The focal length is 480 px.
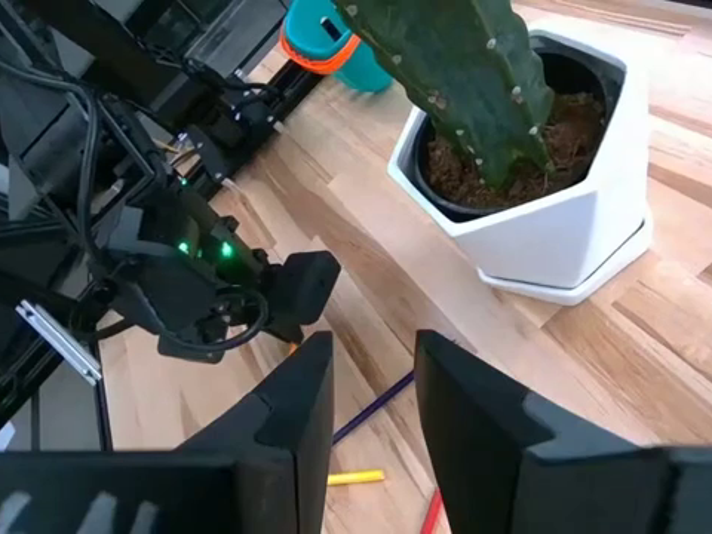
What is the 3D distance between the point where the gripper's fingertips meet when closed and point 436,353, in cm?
2.1

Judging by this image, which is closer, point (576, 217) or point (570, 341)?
point (576, 217)

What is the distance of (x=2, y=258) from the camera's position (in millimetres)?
605

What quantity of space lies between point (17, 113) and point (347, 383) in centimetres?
31.7

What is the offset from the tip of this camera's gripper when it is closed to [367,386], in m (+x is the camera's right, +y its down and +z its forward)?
(0.004, 0.083, 0.301)

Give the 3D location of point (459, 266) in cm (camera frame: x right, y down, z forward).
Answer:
(8.7, -0.1, 41.4)

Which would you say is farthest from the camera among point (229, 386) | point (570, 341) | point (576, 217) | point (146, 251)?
point (229, 386)

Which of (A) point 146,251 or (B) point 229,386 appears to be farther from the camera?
(B) point 229,386

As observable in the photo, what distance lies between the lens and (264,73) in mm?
759

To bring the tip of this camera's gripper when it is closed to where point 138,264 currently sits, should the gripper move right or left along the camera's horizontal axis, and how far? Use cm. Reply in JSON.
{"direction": "left", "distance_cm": 13.4}

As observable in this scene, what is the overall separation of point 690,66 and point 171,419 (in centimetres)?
58.6

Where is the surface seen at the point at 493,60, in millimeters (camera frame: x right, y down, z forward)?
(61, -92, 216)

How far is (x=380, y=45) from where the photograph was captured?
20.0 centimetres

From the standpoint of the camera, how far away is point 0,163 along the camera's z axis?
9.789 ft

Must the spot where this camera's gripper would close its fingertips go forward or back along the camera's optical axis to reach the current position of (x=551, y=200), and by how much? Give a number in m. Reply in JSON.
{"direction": "forward", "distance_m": 0.132}

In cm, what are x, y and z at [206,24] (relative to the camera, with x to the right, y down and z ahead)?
(-92.8, -150.8, 293.2)

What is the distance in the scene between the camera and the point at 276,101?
679 millimetres

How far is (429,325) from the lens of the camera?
404mm

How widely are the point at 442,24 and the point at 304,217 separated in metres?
0.370

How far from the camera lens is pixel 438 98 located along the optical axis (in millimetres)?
226

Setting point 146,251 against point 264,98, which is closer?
point 146,251

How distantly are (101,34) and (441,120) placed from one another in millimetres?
423

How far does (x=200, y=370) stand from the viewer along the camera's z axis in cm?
53.8

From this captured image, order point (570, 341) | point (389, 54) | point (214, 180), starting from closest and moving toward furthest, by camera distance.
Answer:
1. point (389, 54)
2. point (570, 341)
3. point (214, 180)

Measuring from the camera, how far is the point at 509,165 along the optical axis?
0.921ft

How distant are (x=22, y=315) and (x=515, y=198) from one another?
0.665 meters

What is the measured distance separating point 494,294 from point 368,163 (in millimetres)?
223
